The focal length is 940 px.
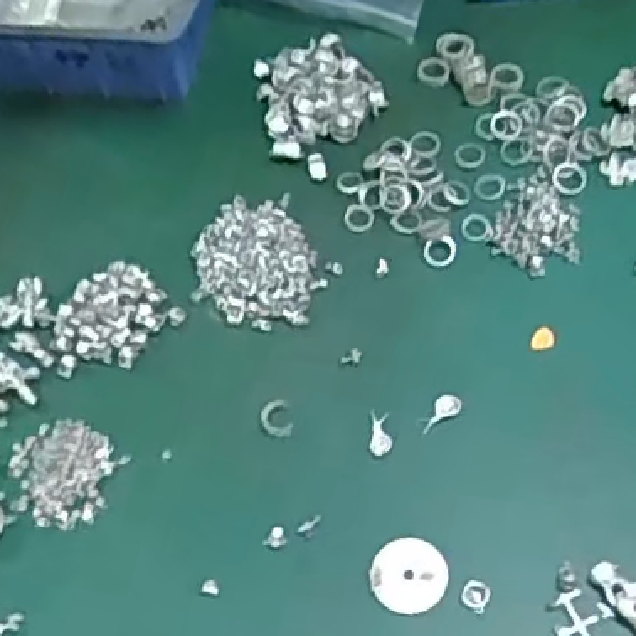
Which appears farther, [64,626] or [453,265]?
[453,265]

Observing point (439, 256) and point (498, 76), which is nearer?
point (439, 256)

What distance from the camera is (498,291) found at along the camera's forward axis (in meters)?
0.637

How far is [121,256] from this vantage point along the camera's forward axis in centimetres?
67.1

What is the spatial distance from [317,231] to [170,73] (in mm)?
191

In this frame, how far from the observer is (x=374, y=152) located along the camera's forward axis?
0.706m

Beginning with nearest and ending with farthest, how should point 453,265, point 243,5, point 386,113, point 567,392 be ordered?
point 567,392 → point 453,265 → point 386,113 → point 243,5

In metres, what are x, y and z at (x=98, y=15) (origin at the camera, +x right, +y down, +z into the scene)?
(-0.175, -0.242, 0.768)

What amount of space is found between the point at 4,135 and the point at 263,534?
391 millimetres

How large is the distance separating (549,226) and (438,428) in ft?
0.568

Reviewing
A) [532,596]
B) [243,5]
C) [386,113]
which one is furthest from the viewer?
[243,5]

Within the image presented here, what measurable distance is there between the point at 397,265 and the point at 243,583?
9.42 inches

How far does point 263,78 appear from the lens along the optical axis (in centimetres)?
76.1

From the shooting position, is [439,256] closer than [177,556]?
No

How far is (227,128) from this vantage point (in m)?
0.741

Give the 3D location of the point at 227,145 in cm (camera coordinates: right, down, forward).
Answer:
(-6.8, -13.2, 73.2)

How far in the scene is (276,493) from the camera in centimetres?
57.0

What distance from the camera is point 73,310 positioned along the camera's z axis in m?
0.648

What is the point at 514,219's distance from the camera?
2.173 feet

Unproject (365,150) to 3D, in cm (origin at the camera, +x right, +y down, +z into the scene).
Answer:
(3.7, -12.6, 71.2)

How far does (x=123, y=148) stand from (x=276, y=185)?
13.0 centimetres

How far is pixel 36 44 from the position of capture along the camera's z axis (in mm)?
728

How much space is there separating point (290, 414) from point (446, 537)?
0.125 metres
